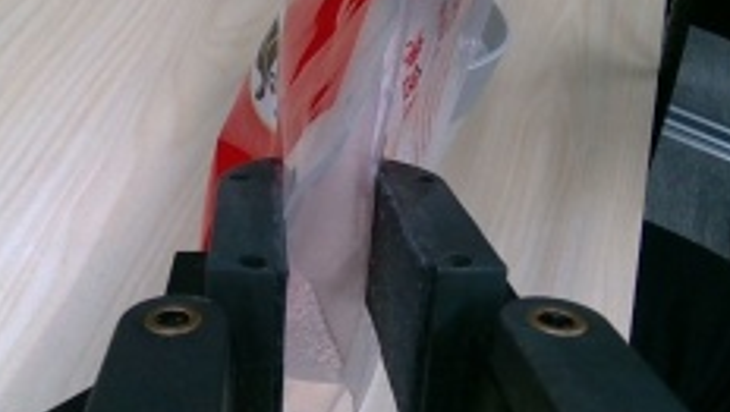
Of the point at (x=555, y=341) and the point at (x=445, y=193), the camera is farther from the point at (x=445, y=193).
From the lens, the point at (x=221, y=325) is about 2.9 inches away.
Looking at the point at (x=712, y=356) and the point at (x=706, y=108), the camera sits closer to the point at (x=712, y=356).
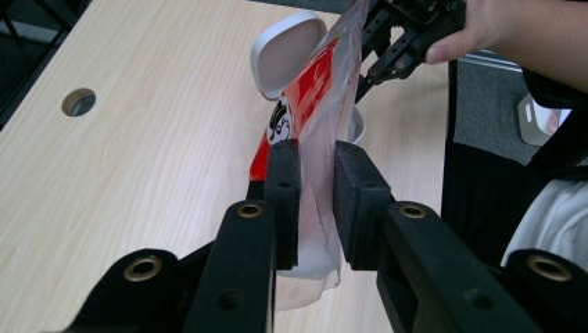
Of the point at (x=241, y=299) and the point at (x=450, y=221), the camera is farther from the point at (x=450, y=221).
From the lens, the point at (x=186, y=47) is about 18.5 inches away.
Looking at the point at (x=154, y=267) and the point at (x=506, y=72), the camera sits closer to the point at (x=154, y=267).
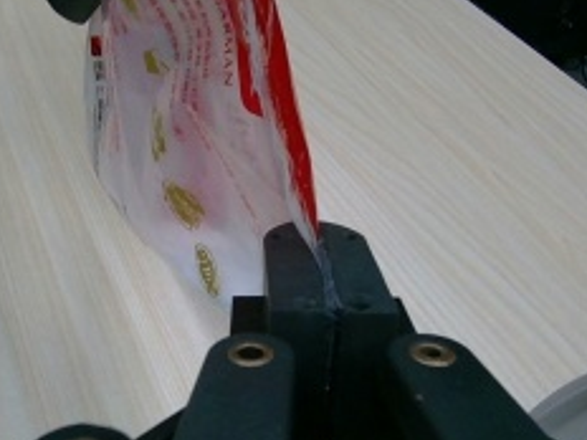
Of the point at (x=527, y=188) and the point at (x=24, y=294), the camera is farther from the point at (x=527, y=188).
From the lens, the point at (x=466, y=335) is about 13.2 inches away.
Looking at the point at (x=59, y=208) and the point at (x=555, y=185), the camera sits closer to the point at (x=59, y=208).
